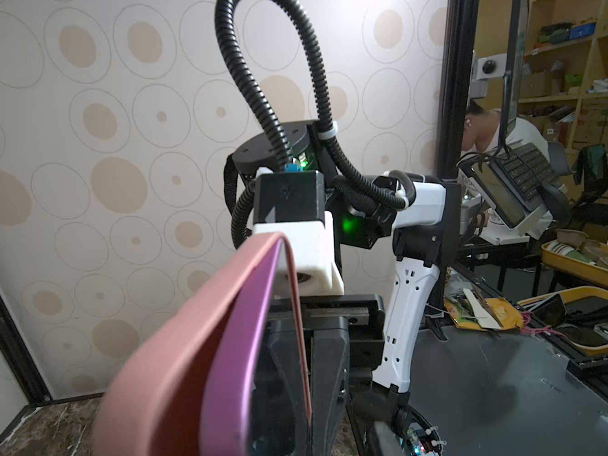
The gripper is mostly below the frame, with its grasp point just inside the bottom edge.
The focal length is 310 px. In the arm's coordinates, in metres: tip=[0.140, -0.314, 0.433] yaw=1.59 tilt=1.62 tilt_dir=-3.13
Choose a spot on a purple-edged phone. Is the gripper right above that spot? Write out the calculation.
Purple-edged phone: pixel (236, 426)
Where the gripper would land: below the image
Offset right in the image ~ -0.009 m
Offset up in the image ~ -0.030 m (measured in the arm's xy plane; from this camera angle, the point appears above the landing spot)
Image right, in the arm's axes = (cos(yaw), sin(yaw)) = (cos(1.59), sin(1.59)) = (-0.019, 1.000)
Image up, in the arm's axes = (-sin(yaw), cos(yaw)) = (-1.000, -0.019)
Move = offset right * image right + offset up * image up = -0.009 * (-0.019, 1.000) + (-0.030) * (-1.000, -0.019) = (0.030, -0.008) m
Target = tip + move = (0.140, -0.314) + (0.030, -0.008) = (0.170, -0.322) m
Length of the move = sqrt(0.030**2 + (-0.008)**2) = 0.031 m
Lined up (within 0.02 m)? 0.031 >= 0.02, so no
